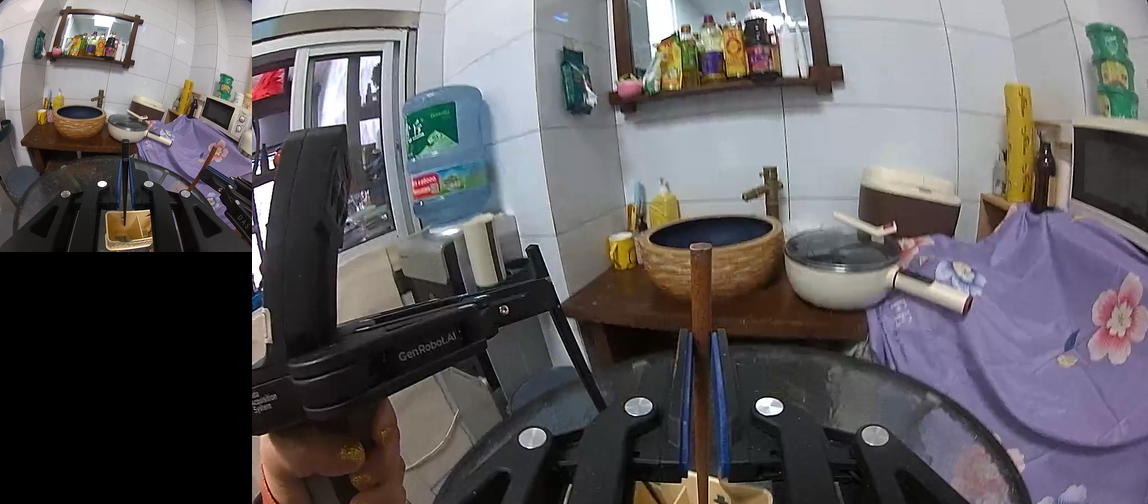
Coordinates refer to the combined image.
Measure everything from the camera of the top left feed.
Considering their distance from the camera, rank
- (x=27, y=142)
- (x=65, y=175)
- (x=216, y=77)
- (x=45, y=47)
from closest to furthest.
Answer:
(x=65, y=175) → (x=27, y=142) → (x=45, y=47) → (x=216, y=77)

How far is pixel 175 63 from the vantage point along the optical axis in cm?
107.8

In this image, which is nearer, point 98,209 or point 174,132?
point 98,209

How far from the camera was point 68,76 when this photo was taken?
2.918 ft

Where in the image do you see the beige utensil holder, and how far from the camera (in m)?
[114,219], 0.199 m

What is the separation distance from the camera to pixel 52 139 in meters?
0.648

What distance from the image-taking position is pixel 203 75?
967 millimetres

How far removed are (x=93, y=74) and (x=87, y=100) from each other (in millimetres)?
241

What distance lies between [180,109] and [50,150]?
1.282m

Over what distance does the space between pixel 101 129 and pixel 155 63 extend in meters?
0.821

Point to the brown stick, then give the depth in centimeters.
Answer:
[203,166], 12.8 centimeters

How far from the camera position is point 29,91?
61.1cm

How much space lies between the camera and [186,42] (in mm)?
989

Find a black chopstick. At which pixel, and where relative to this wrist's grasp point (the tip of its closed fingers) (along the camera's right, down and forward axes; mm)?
[125, 174], offset (0, 12, -9)

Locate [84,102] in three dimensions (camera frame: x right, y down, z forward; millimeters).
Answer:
(-377, -213, 1017)

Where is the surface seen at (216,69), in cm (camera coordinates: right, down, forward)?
(86.8, -55.6, 79.7)

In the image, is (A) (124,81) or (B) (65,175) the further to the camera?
(A) (124,81)

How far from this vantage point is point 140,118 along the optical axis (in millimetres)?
826

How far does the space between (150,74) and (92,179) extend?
102.7cm

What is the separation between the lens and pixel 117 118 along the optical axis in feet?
2.742
